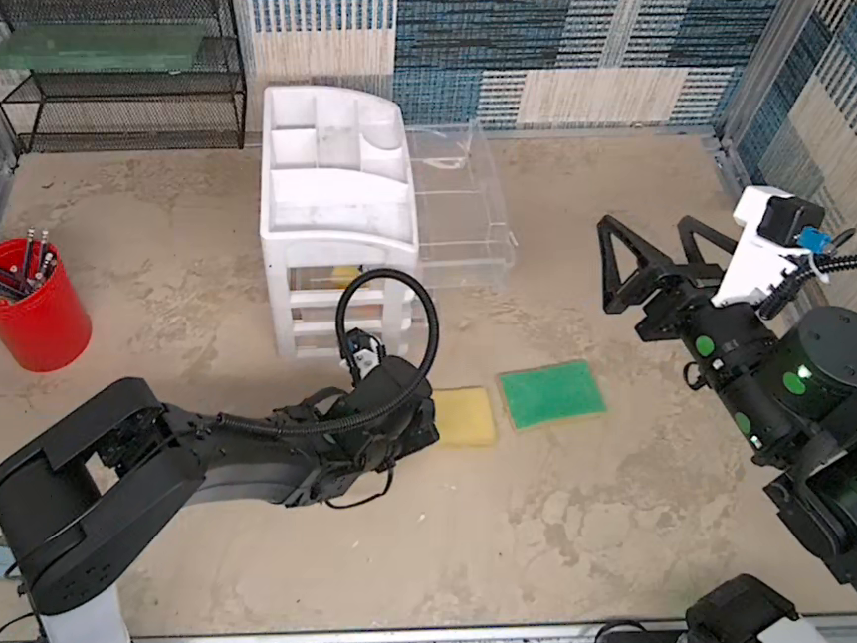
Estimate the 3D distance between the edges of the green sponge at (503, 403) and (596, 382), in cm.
12.4
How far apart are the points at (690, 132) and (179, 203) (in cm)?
84.5
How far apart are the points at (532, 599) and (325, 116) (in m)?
0.591
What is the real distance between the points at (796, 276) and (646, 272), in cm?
9.9
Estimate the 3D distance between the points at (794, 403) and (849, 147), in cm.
65.9
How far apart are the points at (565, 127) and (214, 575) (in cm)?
87.7
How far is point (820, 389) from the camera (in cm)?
46.6
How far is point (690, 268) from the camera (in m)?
0.568
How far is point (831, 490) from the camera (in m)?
0.487
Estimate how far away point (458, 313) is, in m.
1.024
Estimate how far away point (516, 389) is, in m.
0.940
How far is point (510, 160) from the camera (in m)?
1.202
